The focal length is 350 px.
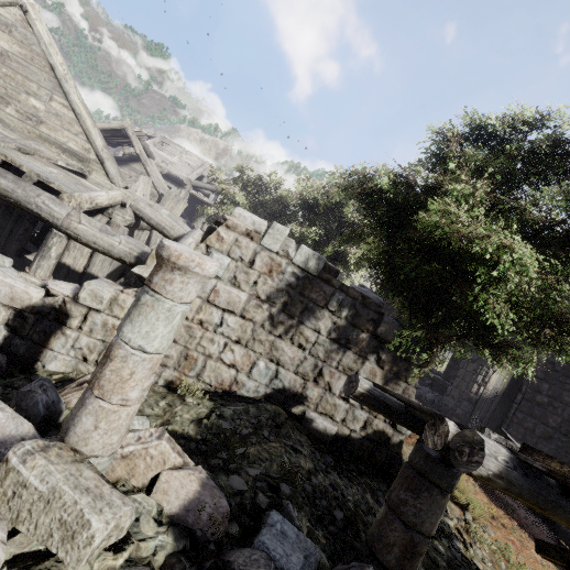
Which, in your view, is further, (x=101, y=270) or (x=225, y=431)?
(x=101, y=270)

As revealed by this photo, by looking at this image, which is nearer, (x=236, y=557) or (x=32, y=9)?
(x=236, y=557)

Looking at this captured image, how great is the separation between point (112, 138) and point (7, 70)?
1132 cm

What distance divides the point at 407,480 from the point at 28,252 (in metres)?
11.1

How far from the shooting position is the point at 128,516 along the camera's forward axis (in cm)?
282

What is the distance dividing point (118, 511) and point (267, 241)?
412cm

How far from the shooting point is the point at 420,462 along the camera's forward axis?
4036mm

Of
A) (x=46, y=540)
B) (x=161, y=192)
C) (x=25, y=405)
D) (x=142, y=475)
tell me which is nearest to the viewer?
(x=46, y=540)

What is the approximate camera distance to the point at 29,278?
18.1ft

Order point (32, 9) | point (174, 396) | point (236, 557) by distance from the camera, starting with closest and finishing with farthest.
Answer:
point (236, 557)
point (174, 396)
point (32, 9)

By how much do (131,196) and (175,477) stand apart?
7807 millimetres

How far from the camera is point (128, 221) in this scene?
9.41 m

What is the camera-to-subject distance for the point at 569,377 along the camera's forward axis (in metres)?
11.5

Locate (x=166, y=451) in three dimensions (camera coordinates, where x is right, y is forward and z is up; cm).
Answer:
(-123, 371, -172)

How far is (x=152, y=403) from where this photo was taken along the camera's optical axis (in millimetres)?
5183

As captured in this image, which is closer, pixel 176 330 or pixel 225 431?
pixel 176 330

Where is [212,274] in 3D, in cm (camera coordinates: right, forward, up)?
(-68, 327, 10)

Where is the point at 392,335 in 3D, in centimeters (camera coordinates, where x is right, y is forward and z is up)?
(192, 650, -89)

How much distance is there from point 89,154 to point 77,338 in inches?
238

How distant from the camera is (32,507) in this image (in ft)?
8.39

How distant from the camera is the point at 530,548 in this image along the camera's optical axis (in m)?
7.97

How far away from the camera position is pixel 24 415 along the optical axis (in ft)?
13.3

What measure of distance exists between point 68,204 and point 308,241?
45.7ft
